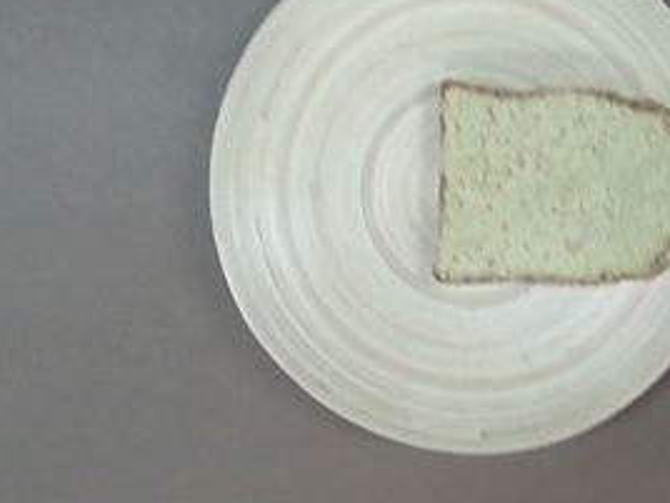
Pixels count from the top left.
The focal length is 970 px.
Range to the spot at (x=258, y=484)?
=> Approx. 63.9 cm.
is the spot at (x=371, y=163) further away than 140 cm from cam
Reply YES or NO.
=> NO.
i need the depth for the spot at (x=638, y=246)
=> Approx. 54.0 cm.
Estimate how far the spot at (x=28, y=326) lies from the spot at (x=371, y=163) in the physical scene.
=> Approx. 24.9 cm.
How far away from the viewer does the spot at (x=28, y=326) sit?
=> Approx. 65.8 cm.
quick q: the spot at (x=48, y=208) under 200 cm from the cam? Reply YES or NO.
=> YES.
